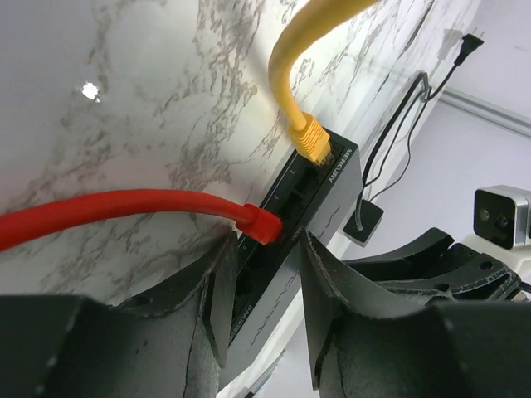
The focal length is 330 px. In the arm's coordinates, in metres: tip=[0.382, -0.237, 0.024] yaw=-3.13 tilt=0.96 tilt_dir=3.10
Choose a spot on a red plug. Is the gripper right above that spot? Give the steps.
Red plug: pixel (265, 225)
Where the gripper would land: (266, 240)
Gap right in the image ≈ -0.001 m
Gap up in the image ≈ 0.015 m
Image right, in the arm's axes = (cos(yaw), sin(yaw)) = (cos(-3.13), sin(-3.13)) = (-1.000, -0.012)
Image up, in the arm's axes = (-sin(yaw), cos(yaw)) = (0.012, -1.000)
Move = gap right · image right + gap up · image up = -0.001 · (-1.000, -0.012) + 0.015 · (0.012, -1.000) = (0.001, -0.015) m
New position = tip + move = (0.382, -0.237) + (0.001, -0.015) = (0.383, -0.252) m
Length of the move = √(0.001² + (-0.015)²) = 0.015 m
Lined up (within 0.02 m)? 0.015 < 0.02, so yes
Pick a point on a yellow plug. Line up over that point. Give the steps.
Yellow plug: pixel (311, 140)
Where the gripper would land: (266, 240)
Gap right in the image ≈ 0.033 m
Gap up in the image ≈ 0.037 m
Image right, in the arm's axes = (cos(yaw), sin(yaw)) = (cos(-3.13), sin(-3.13)) = (-1.000, -0.012)
Image up, in the arm's axes = (-sin(yaw), cos(yaw)) = (0.012, -1.000)
Move = gap right · image right + gap up · image up = 0.033 · (-1.000, -0.012) + 0.037 · (0.012, -1.000) = (-0.033, -0.037) m
New position = tip + move = (0.382, -0.237) + (-0.033, -0.037) = (0.349, -0.274) m
Length of the move = √((-0.033)² + (-0.037)²) = 0.050 m
Lined up before the move (within 0.02 m)? 0.050 ≥ 0.02, so no
